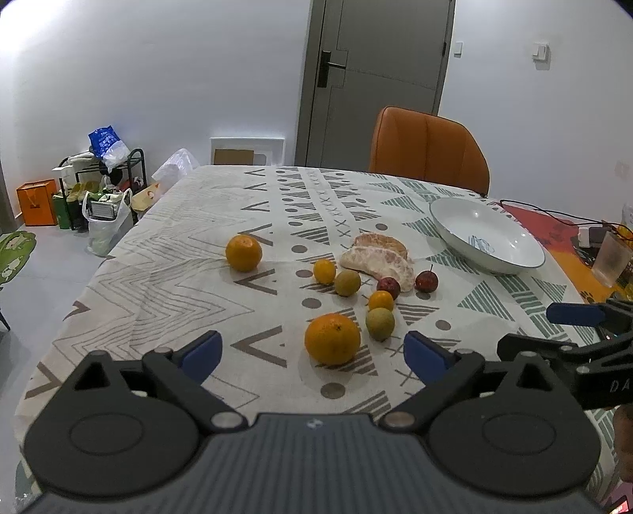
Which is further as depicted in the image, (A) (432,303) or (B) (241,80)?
(B) (241,80)

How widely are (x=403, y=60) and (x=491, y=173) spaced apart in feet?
2.964

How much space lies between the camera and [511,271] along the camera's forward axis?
33.7 centimetres

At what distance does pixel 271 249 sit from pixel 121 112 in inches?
73.94

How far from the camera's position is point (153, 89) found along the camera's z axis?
1388mm

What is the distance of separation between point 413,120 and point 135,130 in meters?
1.680

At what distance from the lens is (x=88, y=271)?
4.319 feet

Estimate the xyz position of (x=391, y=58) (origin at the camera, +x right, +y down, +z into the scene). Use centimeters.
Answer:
(47.5, -126.7, 144.3)

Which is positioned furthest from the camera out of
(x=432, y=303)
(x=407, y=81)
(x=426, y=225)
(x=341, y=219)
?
(x=407, y=81)

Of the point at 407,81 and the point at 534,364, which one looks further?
the point at 407,81

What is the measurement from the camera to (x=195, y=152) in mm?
1671

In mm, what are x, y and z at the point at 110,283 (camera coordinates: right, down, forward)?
(-219, 21, 261)

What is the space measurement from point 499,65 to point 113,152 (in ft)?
7.292

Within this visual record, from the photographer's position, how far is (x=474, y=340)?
25.8cm

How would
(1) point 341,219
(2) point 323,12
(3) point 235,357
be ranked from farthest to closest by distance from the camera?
(2) point 323,12, (1) point 341,219, (3) point 235,357

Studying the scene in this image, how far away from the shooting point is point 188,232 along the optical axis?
35.7cm

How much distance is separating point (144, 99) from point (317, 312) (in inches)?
74.78

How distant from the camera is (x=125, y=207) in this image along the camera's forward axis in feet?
4.634

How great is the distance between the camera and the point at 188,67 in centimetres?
135.5

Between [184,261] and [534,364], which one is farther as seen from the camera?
[184,261]

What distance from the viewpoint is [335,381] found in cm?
21.4

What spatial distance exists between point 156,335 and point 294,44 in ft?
5.786

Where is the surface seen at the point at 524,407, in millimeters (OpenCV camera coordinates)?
(53, 36, 53)
